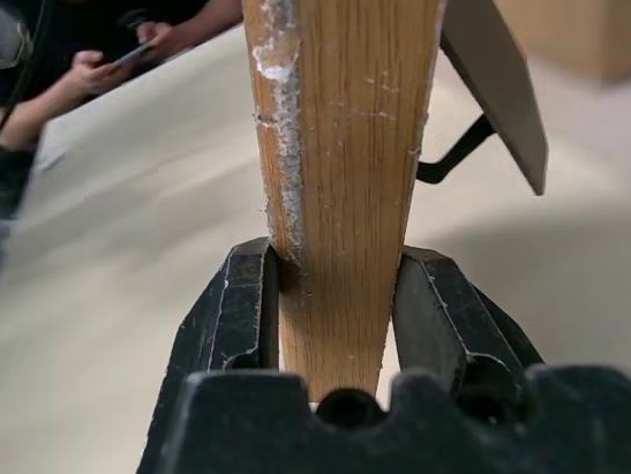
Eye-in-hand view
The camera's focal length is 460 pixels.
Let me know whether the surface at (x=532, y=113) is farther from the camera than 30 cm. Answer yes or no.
no

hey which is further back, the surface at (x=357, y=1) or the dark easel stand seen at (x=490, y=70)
the dark easel stand seen at (x=490, y=70)

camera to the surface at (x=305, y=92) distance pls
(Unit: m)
0.070 m

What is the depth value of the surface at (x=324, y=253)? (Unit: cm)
9.1 cm

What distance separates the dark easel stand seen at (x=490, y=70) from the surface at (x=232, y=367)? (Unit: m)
0.093 m

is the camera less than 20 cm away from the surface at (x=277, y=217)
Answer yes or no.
yes

